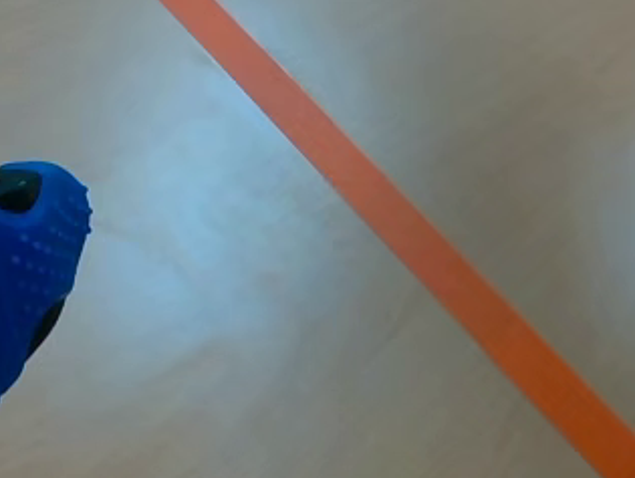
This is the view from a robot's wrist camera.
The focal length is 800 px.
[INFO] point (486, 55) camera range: 12.9 inches
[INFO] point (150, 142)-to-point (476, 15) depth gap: 1.8 inches
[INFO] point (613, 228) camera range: 11.9 inches
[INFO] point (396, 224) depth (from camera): 11.5 inches
